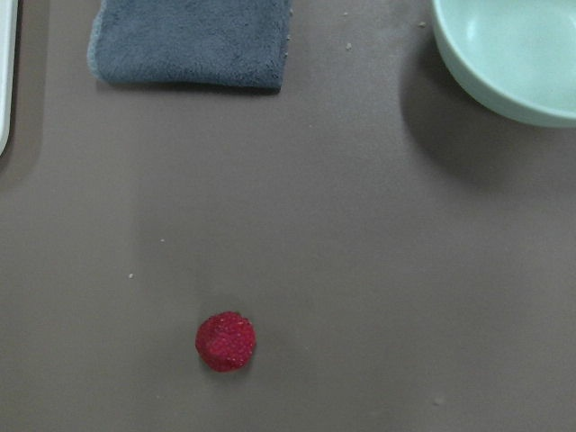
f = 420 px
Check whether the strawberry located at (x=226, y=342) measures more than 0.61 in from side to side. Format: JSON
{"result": true}
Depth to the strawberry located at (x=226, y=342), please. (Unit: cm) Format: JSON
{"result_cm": 21.3}
